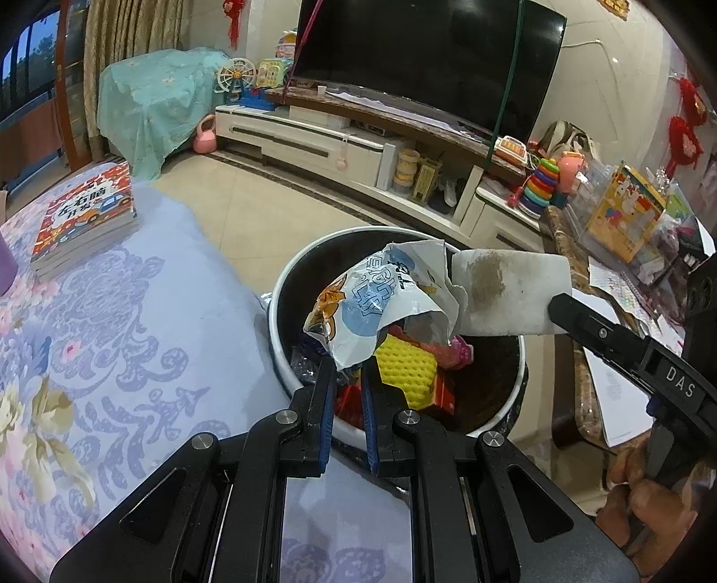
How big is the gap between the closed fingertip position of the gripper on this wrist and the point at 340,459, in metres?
0.064

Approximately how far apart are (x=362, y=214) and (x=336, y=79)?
709mm

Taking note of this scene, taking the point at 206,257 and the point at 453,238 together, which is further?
the point at 453,238

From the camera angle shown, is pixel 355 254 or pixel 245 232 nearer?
pixel 355 254

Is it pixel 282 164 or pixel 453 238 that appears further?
pixel 282 164

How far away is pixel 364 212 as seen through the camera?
1208 mm

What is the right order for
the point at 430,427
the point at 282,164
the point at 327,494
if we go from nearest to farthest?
the point at 430,427 → the point at 327,494 → the point at 282,164

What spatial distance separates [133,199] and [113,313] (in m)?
0.175

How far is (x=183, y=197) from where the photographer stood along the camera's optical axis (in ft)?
3.806

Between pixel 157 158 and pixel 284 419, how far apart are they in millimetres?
1774

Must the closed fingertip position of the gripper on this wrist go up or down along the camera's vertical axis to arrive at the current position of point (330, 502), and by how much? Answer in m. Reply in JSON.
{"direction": "down", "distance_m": 0.083}

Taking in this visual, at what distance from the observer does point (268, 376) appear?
0.165 meters

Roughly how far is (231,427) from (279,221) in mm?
1059

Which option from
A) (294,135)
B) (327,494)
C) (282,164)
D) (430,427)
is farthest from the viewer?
(282,164)

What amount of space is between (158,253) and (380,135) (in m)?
1.125

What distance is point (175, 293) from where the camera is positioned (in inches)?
7.83

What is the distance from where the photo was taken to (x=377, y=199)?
1175 mm

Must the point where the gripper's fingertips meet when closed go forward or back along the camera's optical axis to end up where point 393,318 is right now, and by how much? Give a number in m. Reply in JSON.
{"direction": "back", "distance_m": 0.037}

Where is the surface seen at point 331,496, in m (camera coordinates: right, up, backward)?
(-0.008, -0.114, -0.127)

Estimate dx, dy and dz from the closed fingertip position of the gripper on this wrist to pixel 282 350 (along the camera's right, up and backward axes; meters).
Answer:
(-0.037, 0.002, -0.031)

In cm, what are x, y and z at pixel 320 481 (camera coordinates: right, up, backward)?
(-1.4, -10.7, -13.2)

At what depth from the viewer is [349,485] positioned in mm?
134

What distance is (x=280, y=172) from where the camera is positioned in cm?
134.2

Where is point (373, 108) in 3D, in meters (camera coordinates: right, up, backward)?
(0.119, 0.791, -0.978)

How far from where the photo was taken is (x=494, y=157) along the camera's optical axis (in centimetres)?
82.5

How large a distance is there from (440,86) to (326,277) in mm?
1115

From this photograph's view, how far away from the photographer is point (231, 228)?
3.429 feet
